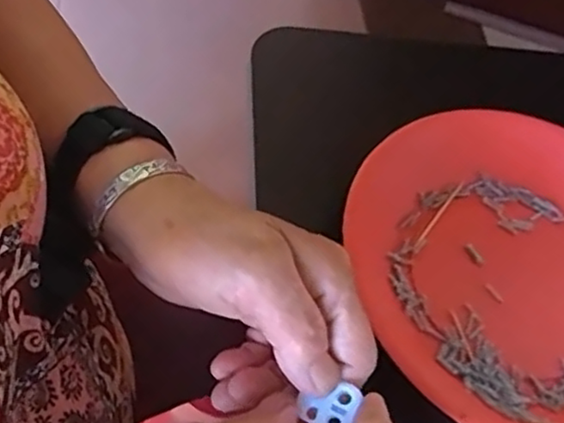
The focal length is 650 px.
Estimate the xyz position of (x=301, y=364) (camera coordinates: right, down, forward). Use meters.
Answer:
(0.005, 0.057, 0.250)

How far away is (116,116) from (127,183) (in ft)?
0.13

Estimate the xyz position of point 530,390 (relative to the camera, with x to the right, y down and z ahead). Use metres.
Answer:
(0.121, 0.091, 0.363)

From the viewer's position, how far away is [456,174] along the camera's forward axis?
421mm

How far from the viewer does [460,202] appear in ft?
1.36

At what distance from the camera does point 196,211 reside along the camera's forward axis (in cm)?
25.6

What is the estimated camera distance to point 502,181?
1.397 ft

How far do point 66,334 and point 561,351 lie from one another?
0.861 ft

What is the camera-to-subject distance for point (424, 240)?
39.4cm

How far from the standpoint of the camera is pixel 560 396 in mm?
367

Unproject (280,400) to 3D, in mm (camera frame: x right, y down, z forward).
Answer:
(-2, 74, 260)

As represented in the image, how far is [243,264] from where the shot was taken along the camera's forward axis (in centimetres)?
24.1

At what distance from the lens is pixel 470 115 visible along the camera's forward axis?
0.42m

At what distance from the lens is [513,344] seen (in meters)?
0.38
